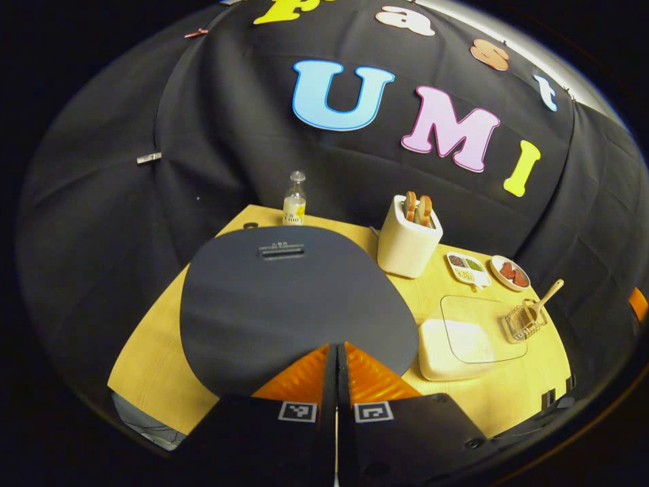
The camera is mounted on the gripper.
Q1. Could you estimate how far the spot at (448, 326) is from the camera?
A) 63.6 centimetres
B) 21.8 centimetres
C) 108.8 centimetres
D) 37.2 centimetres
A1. D)

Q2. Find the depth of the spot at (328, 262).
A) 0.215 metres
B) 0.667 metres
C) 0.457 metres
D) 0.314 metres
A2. A)

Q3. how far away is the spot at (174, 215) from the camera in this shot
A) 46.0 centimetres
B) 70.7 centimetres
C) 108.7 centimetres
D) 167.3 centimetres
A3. B)

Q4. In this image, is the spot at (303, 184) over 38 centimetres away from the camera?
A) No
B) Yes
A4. B)

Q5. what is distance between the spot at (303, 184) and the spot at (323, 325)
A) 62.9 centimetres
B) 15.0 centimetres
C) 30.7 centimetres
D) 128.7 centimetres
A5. A)

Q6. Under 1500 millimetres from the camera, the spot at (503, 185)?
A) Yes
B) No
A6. A)

